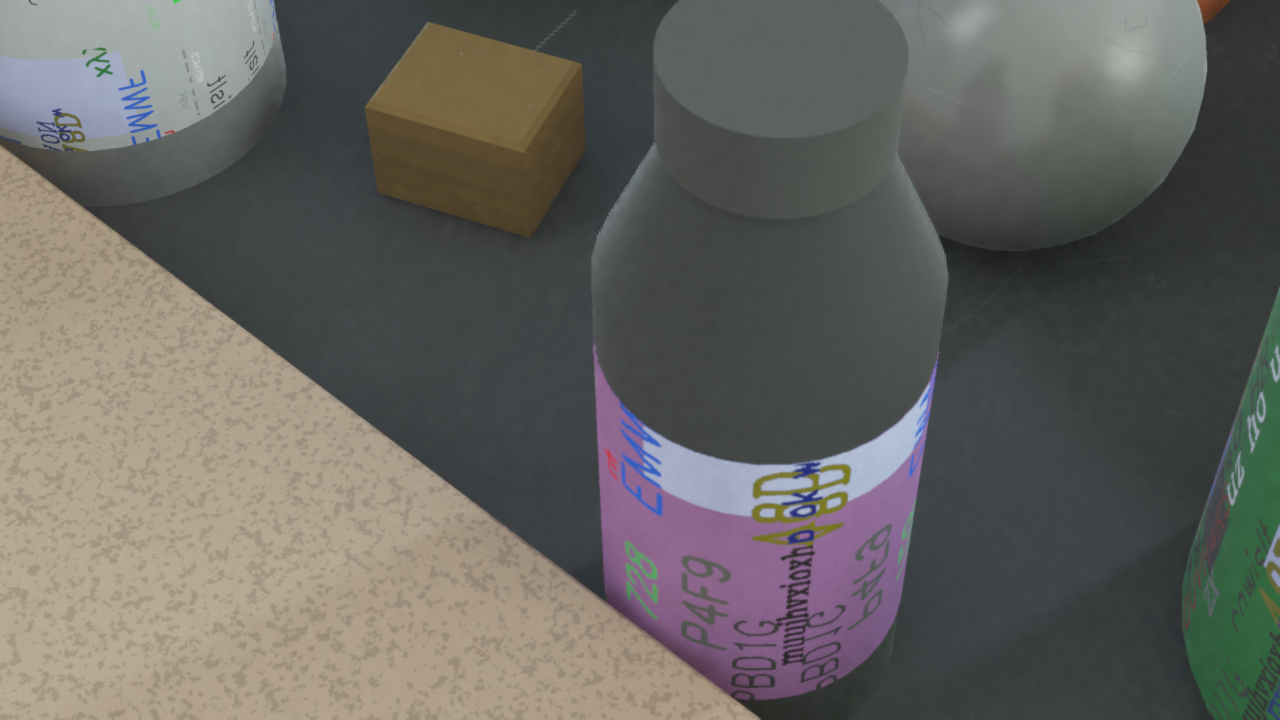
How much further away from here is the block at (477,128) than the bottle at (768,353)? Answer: The additional distance from the camera to the block at (477,128), beyond the bottle at (768,353), is 4.9 inches.
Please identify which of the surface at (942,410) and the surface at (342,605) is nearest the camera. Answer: For the surface at (942,410) versus the surface at (342,605), closer to the camera is the surface at (342,605).
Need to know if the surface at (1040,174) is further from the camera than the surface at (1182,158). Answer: Nope
